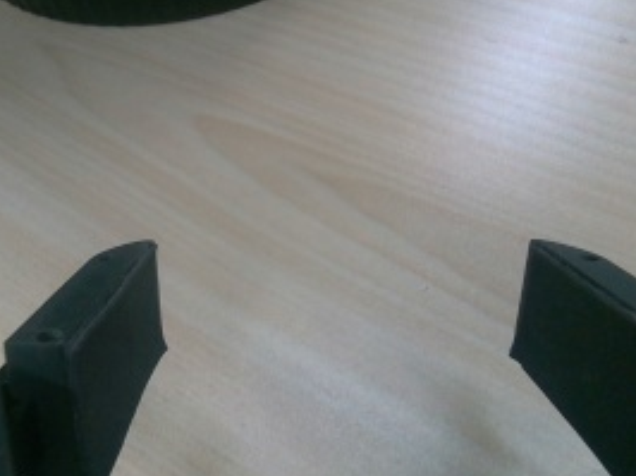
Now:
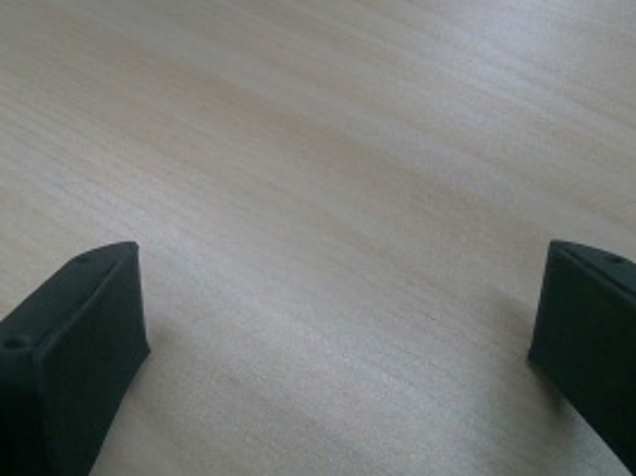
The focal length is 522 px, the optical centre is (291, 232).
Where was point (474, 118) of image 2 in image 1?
[429, 360]
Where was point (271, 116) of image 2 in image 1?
[222, 360]
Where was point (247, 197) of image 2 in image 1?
[191, 464]
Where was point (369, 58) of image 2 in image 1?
[324, 286]
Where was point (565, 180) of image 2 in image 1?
[522, 440]
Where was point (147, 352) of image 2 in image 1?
on the gripper
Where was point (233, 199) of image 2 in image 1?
[176, 467]
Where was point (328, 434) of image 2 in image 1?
out of view
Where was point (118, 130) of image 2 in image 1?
hidden
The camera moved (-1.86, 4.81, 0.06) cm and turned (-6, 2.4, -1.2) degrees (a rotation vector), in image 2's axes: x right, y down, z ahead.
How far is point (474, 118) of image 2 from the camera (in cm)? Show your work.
In image 1: (429, 360)
Lens distortion: small
Without the rotation = (429, 360) rotated by (6, -2.4, 1.2) degrees = (401, 305)
Parallax in y = 305 - 118 = 187 px
Pixels from centre = 305 - 232 = 73 px
Depth = (focal length * move down - pixels from centre * move ahead) / parallax = (522 * 4.81 - 73 * 0.06) / 187 = (2510.82 - 4.38) / 187 = 2506.44 / 187 = 13.4 cm
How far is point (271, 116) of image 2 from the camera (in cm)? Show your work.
In image 1: (222, 360)
Lens distortion: small
Without the rotation = (222, 360) rotated by (6, -2.4, 1.2) degrees = (199, 302)
Parallax in y = 302 - 116 = 186 px
Pixels from centre = 302 - 232 = 70 px
Depth = (focal length * move down - pixels from centre * move ahead) / parallax = (522 * 4.81 - 70 * 0.06) / 186 = (2510.82 - 4.2) / 186 = 2506.62 / 186 = 13.5 cm
